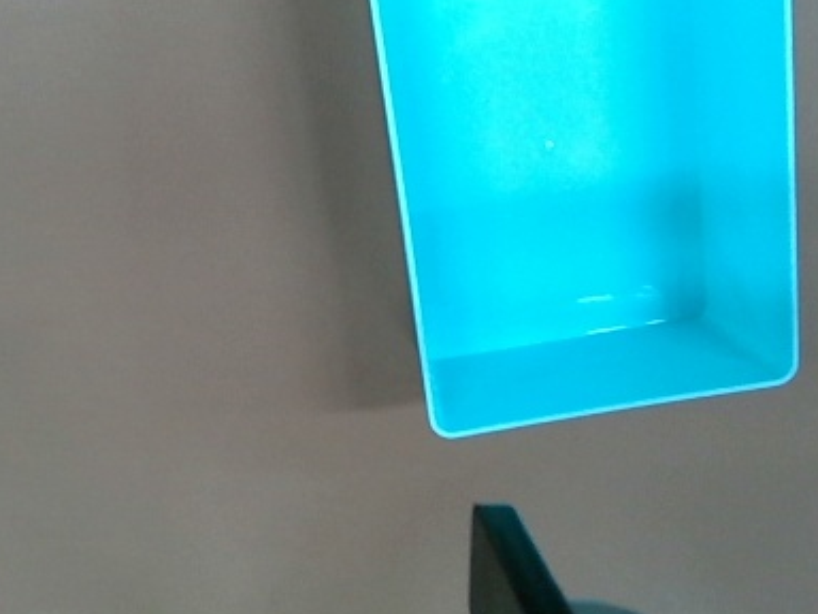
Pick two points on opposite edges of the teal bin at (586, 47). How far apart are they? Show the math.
Physical size ≈ 24.9 cm
Opposite edges: (397, 179), (794, 124)
Apparent size = √((794 − 397)² + (179 − 124)²) = 401 px
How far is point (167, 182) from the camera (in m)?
0.600
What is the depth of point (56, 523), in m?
0.662
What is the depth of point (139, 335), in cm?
62.7
